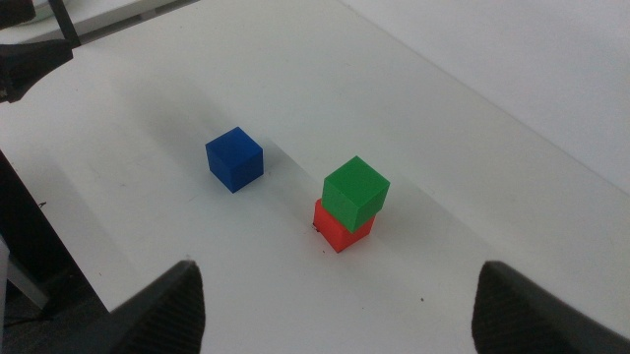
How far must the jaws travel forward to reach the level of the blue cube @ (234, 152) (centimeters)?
41.3 centimeters
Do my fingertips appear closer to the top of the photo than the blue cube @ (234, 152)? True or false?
false
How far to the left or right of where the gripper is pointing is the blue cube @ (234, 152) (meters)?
0.103 meters left
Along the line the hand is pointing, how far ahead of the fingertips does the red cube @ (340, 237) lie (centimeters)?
34.9 centimeters
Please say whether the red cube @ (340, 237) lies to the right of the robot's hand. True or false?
true
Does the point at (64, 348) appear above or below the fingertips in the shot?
below
